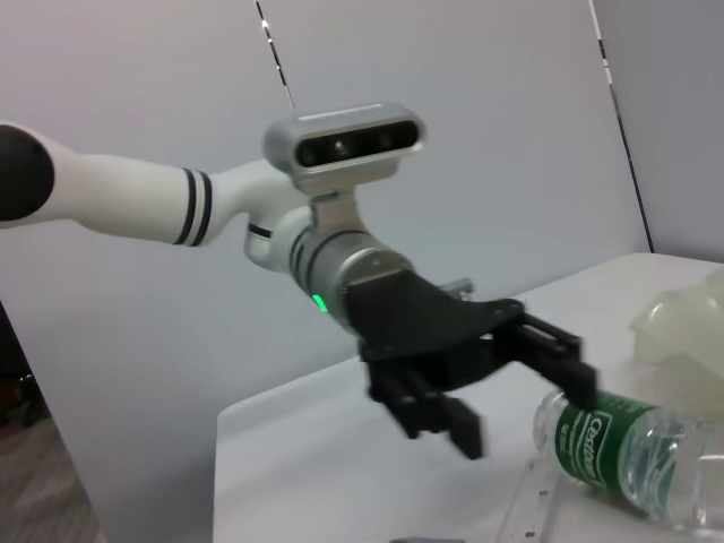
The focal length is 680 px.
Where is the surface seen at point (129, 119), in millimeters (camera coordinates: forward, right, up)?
(804, -280, 179)

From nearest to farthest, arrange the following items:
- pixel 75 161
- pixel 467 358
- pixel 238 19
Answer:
pixel 467 358 → pixel 75 161 → pixel 238 19

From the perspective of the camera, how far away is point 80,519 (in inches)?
99.73

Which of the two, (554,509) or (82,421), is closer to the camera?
(554,509)

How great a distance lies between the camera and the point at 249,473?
645 mm

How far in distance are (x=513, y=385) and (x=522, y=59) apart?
1.437 feet

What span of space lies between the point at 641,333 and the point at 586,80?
462 mm

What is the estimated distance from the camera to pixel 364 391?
2.473 feet

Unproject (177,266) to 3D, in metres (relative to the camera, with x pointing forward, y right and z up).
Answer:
(0.845, -0.237, 0.008)

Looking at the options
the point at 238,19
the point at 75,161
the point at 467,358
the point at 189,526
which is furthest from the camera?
the point at 189,526

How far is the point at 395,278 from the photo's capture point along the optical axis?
0.41 m

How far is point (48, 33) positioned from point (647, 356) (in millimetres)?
705

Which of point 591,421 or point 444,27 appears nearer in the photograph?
point 591,421

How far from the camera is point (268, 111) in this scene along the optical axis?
0.83 m

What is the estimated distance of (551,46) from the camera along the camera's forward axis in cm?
87.3

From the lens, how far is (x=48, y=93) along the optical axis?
784 mm

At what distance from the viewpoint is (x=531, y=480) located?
1.542 feet

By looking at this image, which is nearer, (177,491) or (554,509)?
(554,509)

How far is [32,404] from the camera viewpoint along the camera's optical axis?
448.5 cm

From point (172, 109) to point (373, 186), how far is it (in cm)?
25.8

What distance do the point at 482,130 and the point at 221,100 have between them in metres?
0.33

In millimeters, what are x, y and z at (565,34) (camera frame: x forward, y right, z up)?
(872, 247, 301)

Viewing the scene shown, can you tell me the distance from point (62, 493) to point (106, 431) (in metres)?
2.31
